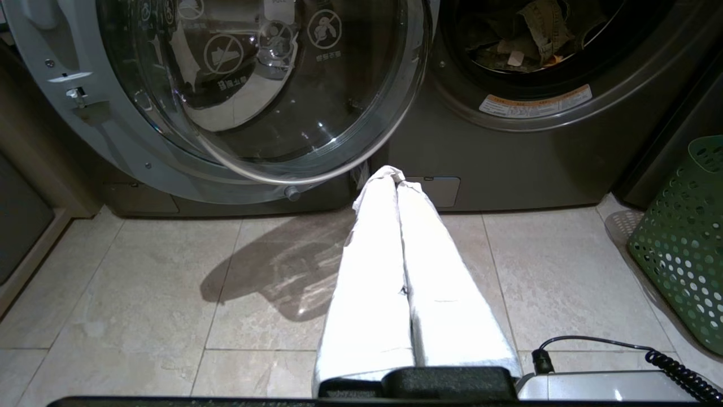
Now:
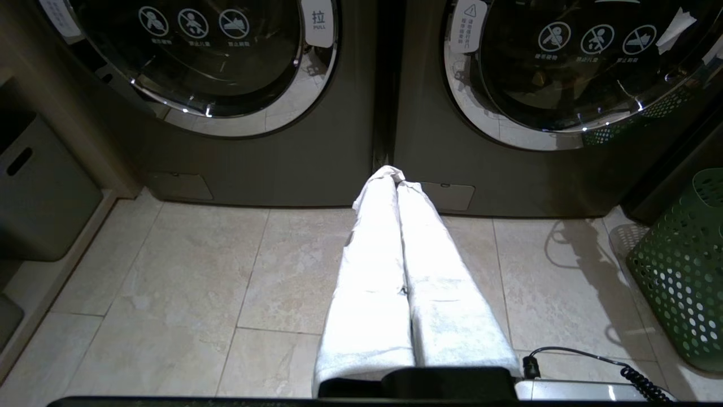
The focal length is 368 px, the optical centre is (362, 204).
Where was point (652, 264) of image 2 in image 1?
[656, 246]
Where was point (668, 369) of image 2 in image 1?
[689, 359]
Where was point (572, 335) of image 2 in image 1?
[580, 330]
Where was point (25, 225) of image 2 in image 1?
out of view
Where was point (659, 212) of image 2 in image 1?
[653, 194]
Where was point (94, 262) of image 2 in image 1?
[41, 288]
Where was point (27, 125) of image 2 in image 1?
out of view
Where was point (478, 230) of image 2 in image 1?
[468, 227]
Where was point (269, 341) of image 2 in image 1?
[242, 363]
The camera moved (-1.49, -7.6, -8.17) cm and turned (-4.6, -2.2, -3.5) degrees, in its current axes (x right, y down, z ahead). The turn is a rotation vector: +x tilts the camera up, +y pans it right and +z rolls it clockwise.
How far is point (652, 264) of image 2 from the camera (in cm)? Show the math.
Same point in image 1: (656, 246)
Lens distortion: small
Without the rotation = (656, 246) rotated by (4.6, 2.2, 3.5) degrees = (675, 236)
Shift in y = 236 - 264 = -28 px
Pixels from centre = 236 - 204 = 32 px
Depth = (focal length * move down - pixels from centre * move ahead) / shift = (368 * (-7.6) - 32 * (-8.17)) / (-28) = (-2796.8 - (-261.44)) / (-28) = -2535.36 / (-28) = 90.5 cm
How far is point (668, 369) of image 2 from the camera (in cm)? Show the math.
Same point in image 1: (689, 359)
Lens distortion: small
Without the rotation = (689, 359) rotated by (4.6, 2.2, 3.5) degrees = (694, 350)
Shift in x = 694 - 668 = 26 px
Pixels from centre = 694 - 362 = 332 px
Depth = (focal length * move right - pixels from centre * move ahead) / shift = (368 * (-1.49) - 332 * (-8.17)) / 26 = (-548.32 - (-2712.44)) / 26 = 2164.12 / 26 = 83.2 cm
